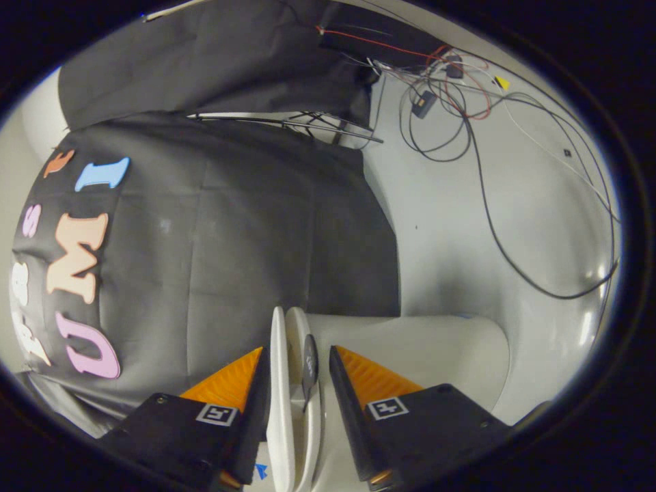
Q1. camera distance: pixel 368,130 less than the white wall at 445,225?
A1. no

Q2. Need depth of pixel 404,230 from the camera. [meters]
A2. around 0.524 m

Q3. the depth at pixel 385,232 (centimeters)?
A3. around 58.6 cm

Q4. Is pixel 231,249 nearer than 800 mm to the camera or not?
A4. yes

